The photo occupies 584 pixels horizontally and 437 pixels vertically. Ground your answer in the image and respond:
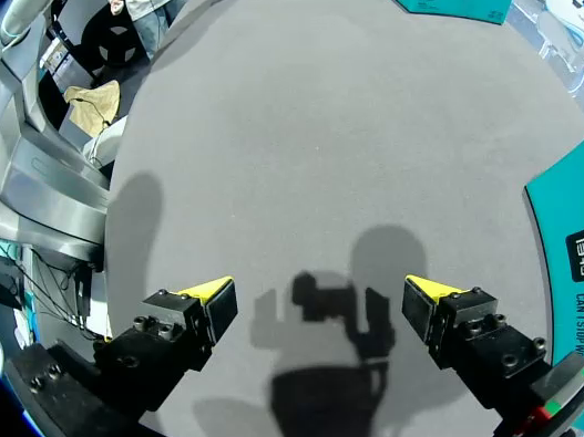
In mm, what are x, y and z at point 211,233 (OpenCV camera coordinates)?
(-91, 18, 253)

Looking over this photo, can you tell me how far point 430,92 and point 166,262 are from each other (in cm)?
40.6

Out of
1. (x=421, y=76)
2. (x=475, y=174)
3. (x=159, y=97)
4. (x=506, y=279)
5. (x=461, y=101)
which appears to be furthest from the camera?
(x=159, y=97)

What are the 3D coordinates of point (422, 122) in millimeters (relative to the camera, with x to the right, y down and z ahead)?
(155, -114, 232)

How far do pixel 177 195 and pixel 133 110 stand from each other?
0.921ft

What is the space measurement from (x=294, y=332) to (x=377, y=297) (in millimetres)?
86

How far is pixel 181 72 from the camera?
362 mm

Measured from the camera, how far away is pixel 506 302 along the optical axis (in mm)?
159

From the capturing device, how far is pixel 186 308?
0.075 metres

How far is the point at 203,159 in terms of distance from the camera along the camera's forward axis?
0.929 feet

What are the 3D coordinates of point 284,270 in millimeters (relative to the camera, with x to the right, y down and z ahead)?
(-8, 51, 226)

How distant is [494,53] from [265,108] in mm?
449

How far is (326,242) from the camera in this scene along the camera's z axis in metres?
0.224

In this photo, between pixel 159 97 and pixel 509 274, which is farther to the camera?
pixel 159 97

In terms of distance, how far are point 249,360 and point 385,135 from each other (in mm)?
286

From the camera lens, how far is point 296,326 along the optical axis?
209 mm

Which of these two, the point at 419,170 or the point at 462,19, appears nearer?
the point at 419,170

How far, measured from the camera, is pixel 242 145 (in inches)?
10.82

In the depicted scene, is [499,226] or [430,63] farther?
[430,63]

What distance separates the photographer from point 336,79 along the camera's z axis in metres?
0.274

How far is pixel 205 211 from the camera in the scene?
26.2 cm

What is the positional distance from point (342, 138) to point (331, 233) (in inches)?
4.28

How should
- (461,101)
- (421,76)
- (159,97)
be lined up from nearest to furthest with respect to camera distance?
(461,101) < (421,76) < (159,97)
